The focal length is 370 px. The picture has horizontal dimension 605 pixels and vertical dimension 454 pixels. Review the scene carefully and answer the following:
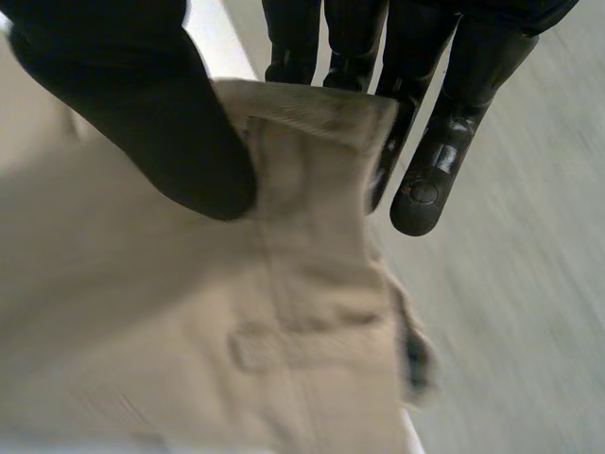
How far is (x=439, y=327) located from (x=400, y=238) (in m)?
0.151

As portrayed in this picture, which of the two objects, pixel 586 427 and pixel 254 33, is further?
pixel 254 33

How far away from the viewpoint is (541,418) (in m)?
0.521

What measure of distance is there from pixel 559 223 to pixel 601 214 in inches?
1.88

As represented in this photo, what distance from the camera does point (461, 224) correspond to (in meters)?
0.561

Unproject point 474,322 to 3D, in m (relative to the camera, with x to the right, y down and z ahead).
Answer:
(0.263, 0.148, 0.557)

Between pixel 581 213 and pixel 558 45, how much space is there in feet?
0.748

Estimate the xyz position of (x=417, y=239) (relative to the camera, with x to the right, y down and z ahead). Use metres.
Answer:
(0.187, 0.025, 0.591)

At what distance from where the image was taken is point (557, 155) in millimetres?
503

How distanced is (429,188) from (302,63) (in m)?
0.073

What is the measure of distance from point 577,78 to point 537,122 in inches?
2.73

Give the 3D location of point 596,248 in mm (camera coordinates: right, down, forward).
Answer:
(392, 32, 485)

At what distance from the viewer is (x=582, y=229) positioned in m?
0.492

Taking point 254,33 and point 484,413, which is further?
point 254,33

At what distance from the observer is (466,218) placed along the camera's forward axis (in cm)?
55.7

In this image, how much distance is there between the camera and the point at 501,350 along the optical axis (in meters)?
0.541

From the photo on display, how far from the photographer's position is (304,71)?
15.0 centimetres

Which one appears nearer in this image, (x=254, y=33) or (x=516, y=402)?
(x=516, y=402)

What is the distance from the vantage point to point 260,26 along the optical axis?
0.712m

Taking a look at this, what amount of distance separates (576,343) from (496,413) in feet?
0.499

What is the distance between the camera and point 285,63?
14.7 centimetres
